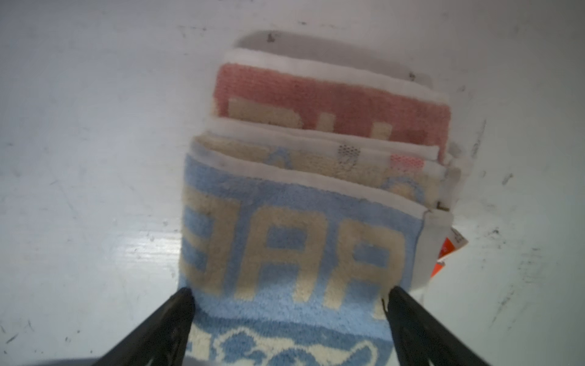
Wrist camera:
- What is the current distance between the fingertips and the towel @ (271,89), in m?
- About 0.09 m
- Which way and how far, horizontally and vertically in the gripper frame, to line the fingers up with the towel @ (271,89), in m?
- Left: 0.01 m, up: 0.08 m
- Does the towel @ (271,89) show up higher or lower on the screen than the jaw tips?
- Higher
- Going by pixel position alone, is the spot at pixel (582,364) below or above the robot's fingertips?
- Below
